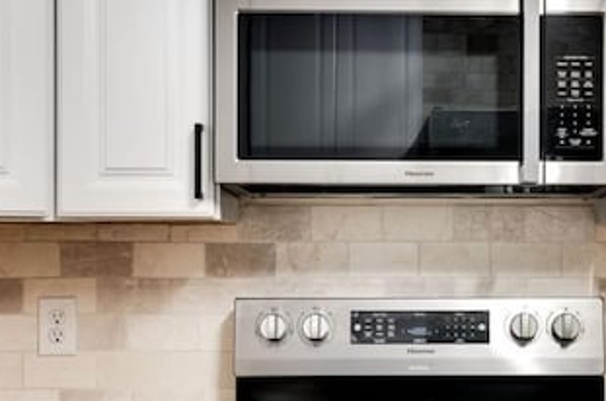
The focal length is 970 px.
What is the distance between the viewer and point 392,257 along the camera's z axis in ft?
6.92

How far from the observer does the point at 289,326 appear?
6.65 feet

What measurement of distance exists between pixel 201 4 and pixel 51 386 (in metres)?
0.90

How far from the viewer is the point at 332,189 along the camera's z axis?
2022 mm

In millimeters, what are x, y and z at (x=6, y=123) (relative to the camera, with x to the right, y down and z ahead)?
(-528, -136, 1837)

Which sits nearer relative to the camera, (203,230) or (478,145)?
(478,145)

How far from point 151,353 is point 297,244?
396 millimetres

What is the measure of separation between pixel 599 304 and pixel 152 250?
0.97 m

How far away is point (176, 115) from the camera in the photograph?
6.13 ft

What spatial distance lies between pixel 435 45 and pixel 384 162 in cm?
24

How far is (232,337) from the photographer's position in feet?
7.04

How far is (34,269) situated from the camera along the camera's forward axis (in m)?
2.19

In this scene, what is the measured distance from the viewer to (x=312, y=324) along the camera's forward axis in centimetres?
202

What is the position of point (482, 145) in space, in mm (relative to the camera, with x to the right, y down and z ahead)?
(331, -103, 1777)

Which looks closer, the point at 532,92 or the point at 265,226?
the point at 532,92

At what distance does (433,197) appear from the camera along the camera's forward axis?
208cm

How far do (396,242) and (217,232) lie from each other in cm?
39

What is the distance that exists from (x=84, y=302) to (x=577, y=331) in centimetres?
107

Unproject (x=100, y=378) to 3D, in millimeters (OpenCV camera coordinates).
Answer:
(-437, 389, 2160)

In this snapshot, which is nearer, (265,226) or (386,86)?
(386,86)

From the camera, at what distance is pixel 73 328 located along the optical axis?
217 centimetres
